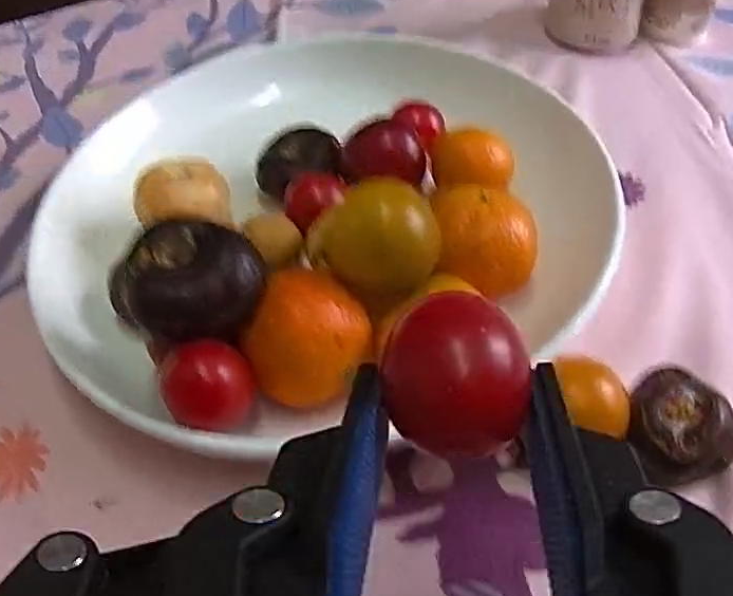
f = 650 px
Guess how far pixel 174,527 is from the lens.
Options: 11.6 inches | 8.2 inches
8.2 inches

What's the range from the camera to pixel 523,197?
Options: 6.9 inches | 11.4 inches
11.4 inches

What's the length of the vector from pixel 523,197 to pixel 174,527?
Options: 16.8 inches | 8.0 inches
8.0 inches

Estimate, in the real 3D scene, the distance from pixel 564,303 to pixel 270,326.
Options: 11.2 inches | 18.4 inches | 4.2 inches | 6.8 inches
4.2 inches

Next: pixel 289,358 or pixel 150,123, which is closer to the camera?
Options: pixel 289,358 | pixel 150,123
pixel 289,358

